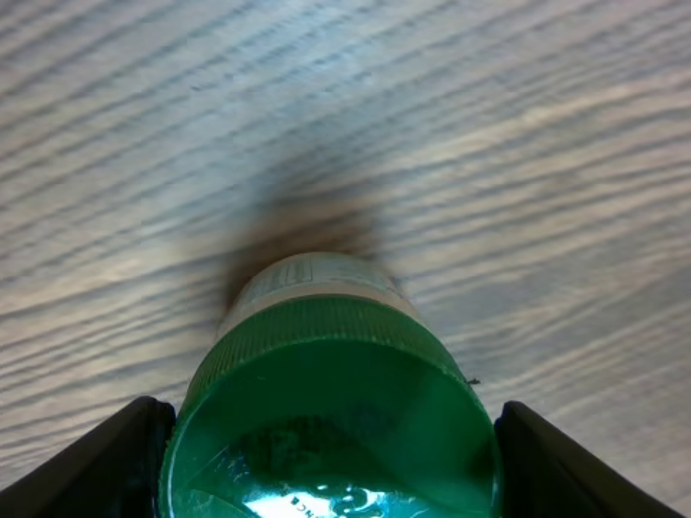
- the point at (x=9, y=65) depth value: 14.3cm.
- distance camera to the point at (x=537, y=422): 8.2cm.
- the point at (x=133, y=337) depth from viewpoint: 16.3cm.
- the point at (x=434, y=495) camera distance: 8.5cm.
